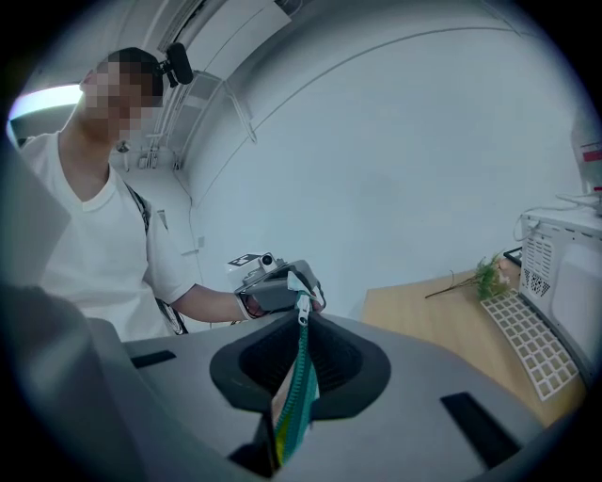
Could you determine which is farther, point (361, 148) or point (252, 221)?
point (252, 221)

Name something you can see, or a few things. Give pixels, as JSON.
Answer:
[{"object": "teal zipper", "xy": [302, 362]}, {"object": "pouch", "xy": [293, 406]}]

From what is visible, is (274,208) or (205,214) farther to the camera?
(205,214)

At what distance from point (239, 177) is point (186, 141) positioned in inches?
57.63

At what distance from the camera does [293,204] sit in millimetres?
969

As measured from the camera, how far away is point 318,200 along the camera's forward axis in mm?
870

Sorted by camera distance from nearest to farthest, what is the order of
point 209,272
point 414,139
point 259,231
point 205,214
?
point 414,139 < point 259,231 < point 205,214 < point 209,272

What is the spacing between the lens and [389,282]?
0.738 meters

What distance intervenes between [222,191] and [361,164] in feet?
4.720

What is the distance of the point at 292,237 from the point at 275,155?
25.03 inches

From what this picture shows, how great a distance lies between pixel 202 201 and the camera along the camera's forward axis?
69.06 inches

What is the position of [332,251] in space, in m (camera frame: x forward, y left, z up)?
(0.894, -0.184, -0.065)

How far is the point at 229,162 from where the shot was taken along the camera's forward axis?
49.89 inches

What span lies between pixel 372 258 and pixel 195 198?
2.520 m

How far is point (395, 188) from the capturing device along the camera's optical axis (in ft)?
2.066

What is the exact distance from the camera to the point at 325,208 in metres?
0.855

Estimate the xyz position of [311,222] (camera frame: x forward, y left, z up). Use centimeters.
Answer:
(92.7, -5.3, 12.5)

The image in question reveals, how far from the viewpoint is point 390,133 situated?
56.5 centimetres
